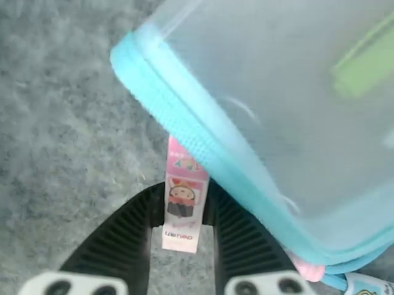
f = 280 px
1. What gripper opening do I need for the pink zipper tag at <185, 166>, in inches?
0.7
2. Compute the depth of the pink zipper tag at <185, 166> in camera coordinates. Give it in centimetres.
10.9
